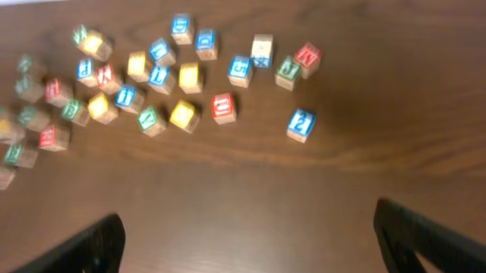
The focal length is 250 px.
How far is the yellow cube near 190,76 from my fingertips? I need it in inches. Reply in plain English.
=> 13.2 inches in a straight line.
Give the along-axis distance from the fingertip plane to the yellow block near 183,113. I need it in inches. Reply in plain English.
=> 11.3 inches.
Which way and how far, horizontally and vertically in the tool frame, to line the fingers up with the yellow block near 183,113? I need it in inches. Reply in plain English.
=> Shift 3.5 inches to the left and 2.2 inches down.
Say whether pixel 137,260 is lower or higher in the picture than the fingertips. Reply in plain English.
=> Pixel 137,260 is lower in the picture.
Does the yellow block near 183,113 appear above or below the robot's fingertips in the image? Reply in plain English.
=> The yellow block near 183,113 appears above the robot's fingertips in the image.
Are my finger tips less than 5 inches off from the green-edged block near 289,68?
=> no
